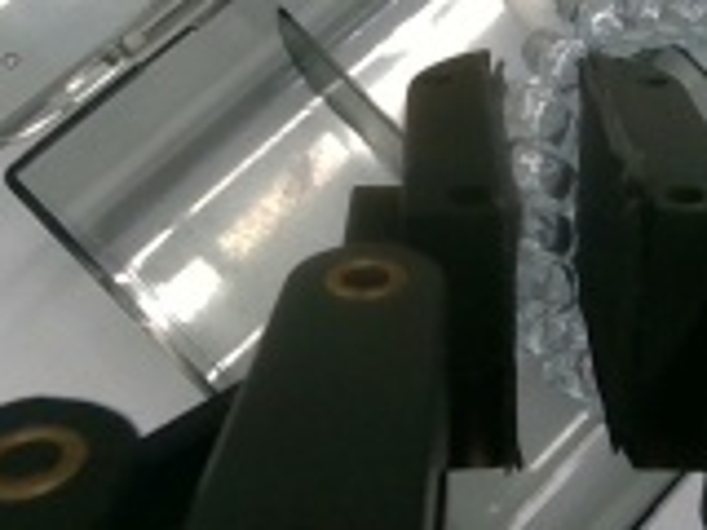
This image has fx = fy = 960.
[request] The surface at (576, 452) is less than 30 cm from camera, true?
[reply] yes
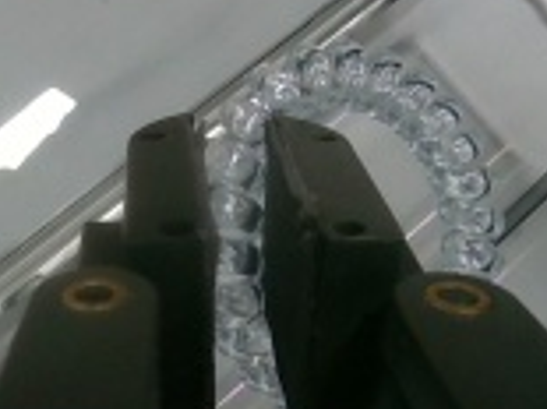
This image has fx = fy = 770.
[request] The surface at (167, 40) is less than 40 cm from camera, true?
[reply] yes
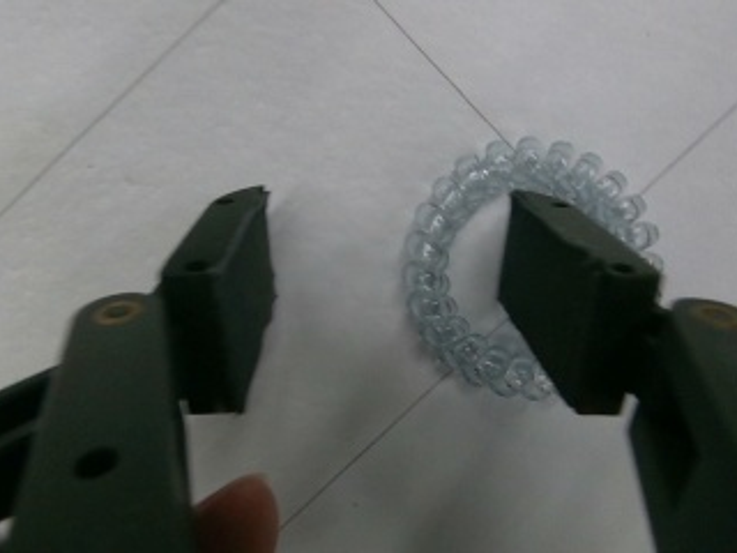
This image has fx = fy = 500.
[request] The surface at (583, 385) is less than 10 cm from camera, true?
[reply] yes
